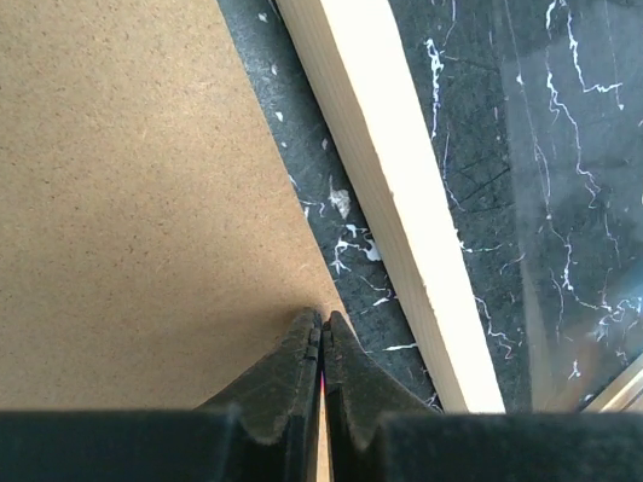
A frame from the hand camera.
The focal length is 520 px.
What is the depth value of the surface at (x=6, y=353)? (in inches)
About 4 in from the camera.

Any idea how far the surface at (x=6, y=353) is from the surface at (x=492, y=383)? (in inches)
roughly 6 in

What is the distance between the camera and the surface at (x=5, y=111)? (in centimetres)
9 cm.

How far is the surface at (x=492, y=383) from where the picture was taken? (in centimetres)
Approximately 18 cm.

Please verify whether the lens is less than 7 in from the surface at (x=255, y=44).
yes

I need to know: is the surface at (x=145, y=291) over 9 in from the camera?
no

